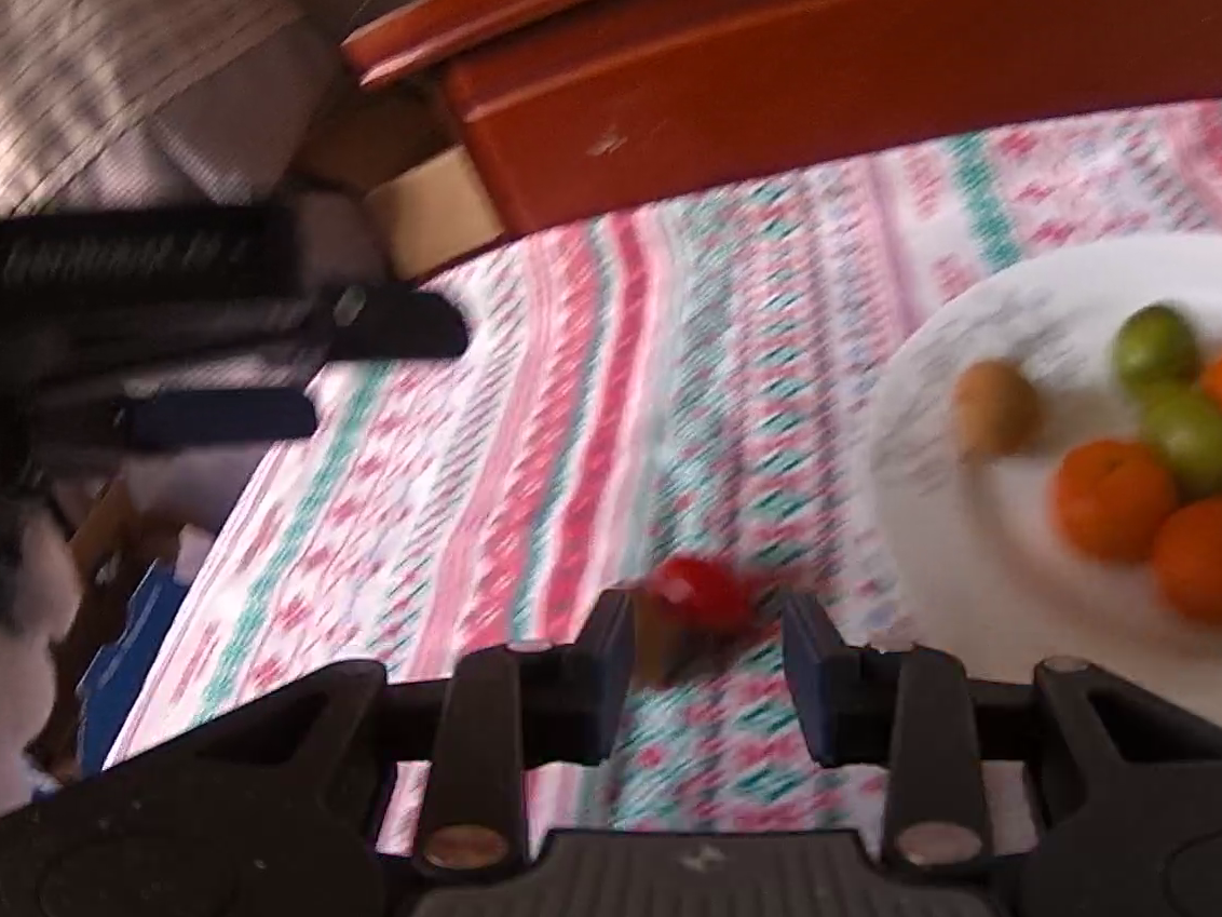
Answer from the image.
**width of the small red tomato seen at 702,590?**
1.9 cm

**Before I go further, how long is the small red tomato seen at 702,590?**
2.9 cm

**Quick check: how far is the white plate seen at 995,590 from the small red tomato seen at 702,590?**
7.7 cm

**depth from camera for the white plate**
18.6 cm

